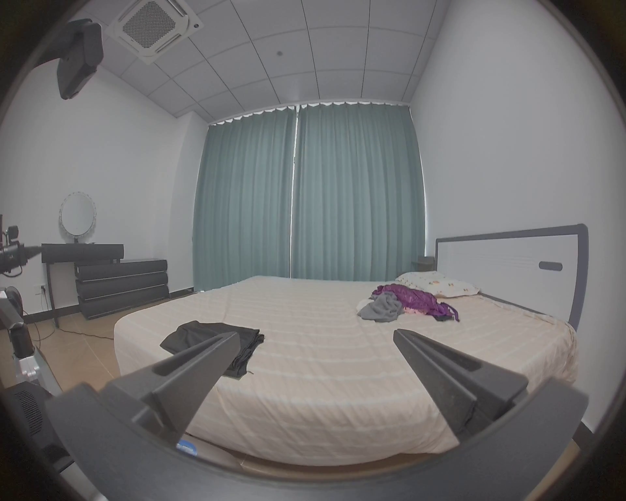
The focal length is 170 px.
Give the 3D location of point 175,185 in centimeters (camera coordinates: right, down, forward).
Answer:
(-194.2, -92.3, 189.3)

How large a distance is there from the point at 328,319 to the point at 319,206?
1531mm

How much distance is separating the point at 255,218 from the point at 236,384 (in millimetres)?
2049

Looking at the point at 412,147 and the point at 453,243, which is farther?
the point at 412,147

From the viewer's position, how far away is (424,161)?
5.607ft

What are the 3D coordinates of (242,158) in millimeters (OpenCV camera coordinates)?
(-1040, -1359, 2183)

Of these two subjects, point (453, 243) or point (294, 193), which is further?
point (294, 193)

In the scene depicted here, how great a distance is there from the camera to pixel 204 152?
2285 millimetres

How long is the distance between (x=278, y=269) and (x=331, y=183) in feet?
4.119

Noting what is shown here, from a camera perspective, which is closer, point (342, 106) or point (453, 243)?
point (453, 243)

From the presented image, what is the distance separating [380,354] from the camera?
1.509 ft

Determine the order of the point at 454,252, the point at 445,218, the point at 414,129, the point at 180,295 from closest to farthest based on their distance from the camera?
the point at 454,252 < the point at 445,218 < the point at 414,129 < the point at 180,295

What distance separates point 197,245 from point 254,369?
2.544 meters

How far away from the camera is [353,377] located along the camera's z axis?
1.197ft

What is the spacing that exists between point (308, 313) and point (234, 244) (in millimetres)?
1792

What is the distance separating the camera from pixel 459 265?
1157mm

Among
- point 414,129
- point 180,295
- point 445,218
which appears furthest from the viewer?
point 180,295

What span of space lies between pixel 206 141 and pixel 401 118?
3.113 metres

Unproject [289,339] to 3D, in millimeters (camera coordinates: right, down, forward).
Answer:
(-83, 316, 557)

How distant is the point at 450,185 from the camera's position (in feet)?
4.194

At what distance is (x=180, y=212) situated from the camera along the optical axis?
2.043m

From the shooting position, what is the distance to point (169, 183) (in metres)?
1.853

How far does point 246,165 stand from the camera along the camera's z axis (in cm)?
217.1
